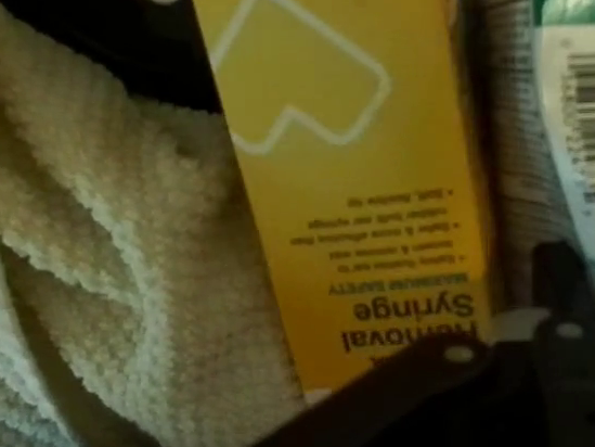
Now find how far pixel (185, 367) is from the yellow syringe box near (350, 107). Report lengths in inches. About 2.9 in.
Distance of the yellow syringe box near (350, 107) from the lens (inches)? About 5.7 in.
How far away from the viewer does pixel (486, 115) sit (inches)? About 6.2 in.
